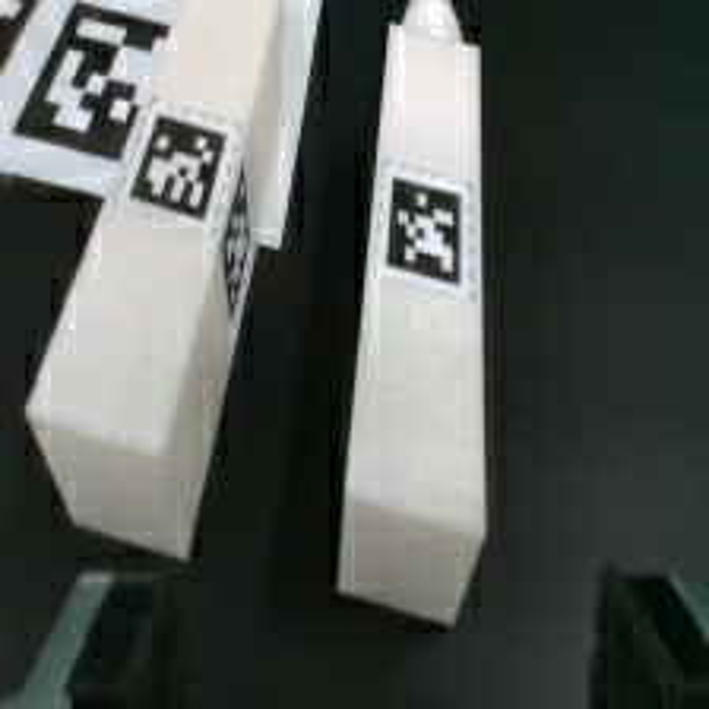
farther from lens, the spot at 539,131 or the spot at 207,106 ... the spot at 539,131
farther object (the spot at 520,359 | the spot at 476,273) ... the spot at 520,359
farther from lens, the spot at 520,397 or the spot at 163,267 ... the spot at 520,397
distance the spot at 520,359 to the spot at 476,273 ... 3.8 cm
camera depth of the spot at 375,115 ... 19.9 cm
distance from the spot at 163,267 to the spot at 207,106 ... 3.7 cm
